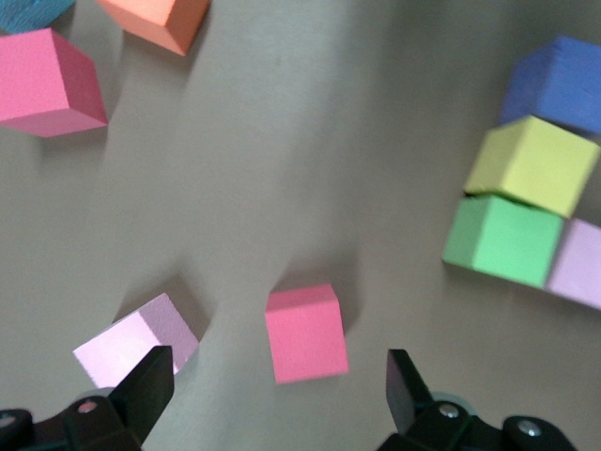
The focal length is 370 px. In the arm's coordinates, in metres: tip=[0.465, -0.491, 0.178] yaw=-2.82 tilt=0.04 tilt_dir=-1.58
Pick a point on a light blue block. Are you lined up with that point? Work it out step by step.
Light blue block: at (22, 16)
Going straight down, the gripper lands at: (290, 284)
Offset right in the picture ≈ -0.225 m
Offset up in the picture ≈ 0.242 m
Picture right, in the arm's axes = (cos(yaw), sin(yaw)) = (cos(-2.82), sin(-2.82)) = (-0.949, -0.316)
Picture up, in the arm's axes = (-sin(yaw), cos(yaw)) = (0.316, -0.949)
Move = offset right × picture right + offset up × picture up = -0.225 × (-0.949, -0.316) + 0.242 × (0.316, -0.949) = (0.290, -0.159) m
Target = tip + move = (0.465, -0.491) + (0.290, -0.159) = (0.755, -0.650) m
Distance to move = √(0.290² + (-0.159)²) = 0.331 m
Lined up (within 0.02 m)? 0.331 ≥ 0.02, so no
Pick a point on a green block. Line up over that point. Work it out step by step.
Green block: at (503, 239)
Going straight down, the gripper lands at: (290, 284)
Offset right in the picture ≈ 0.172 m
Offset up in the picture ≈ 0.045 m
Picture right, in the arm's axes = (cos(yaw), sin(yaw)) = (cos(-2.82), sin(-2.82)) = (-0.949, -0.316)
Picture up, in the arm's axes = (-sin(yaw), cos(yaw)) = (0.316, -0.949)
Move = offset right × picture right + offset up × picture up = 0.172 × (-0.949, -0.316) + 0.045 × (0.316, -0.949) = (-0.149, -0.097) m
Target = tip + move = (0.465, -0.491) + (-0.149, -0.097) = (0.316, -0.588) m
Distance to move = √((-0.149)² + (-0.097)²) = 0.178 m
Lined up before moving (within 0.02 m)? 0.178 ≥ 0.02, so no
